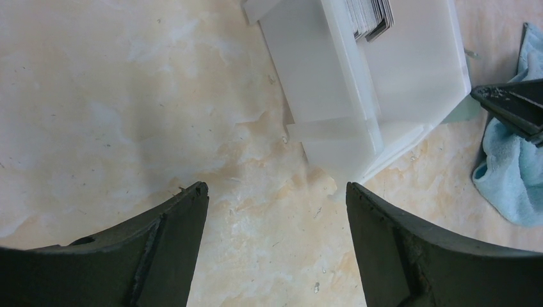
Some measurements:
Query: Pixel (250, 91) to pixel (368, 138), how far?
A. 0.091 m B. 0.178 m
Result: A.
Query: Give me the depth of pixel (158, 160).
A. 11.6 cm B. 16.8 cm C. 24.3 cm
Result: B.
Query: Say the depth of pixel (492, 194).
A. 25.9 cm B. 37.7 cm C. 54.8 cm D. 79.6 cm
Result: B.
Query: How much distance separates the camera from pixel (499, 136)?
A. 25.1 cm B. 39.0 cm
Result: B.
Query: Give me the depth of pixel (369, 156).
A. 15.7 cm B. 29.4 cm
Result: A.
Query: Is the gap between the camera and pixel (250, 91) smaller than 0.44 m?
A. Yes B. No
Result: A.
